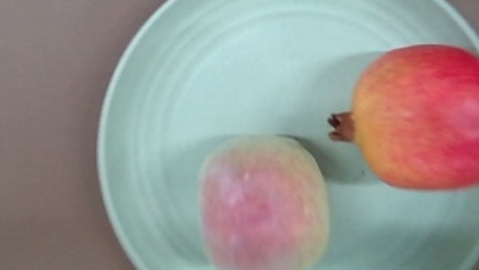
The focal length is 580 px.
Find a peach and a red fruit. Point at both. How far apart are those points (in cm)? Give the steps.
Peach: at (263, 206), depth: about 28.8 cm
Red fruit: at (432, 117), depth: about 27.0 cm
Offset across the image: about 9.0 cm
Depth offset = 28.8 - 27.0 = 1.8 cm
Distance = sqrt(offset across the image^2 + depth offset^2) = sqrt(9.0^2 + 1.8^2) = 9.2 cm
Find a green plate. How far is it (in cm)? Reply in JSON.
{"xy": [209, 70], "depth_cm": 34.1}
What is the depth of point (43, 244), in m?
0.377
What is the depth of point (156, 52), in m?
0.330
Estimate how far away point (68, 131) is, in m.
0.363
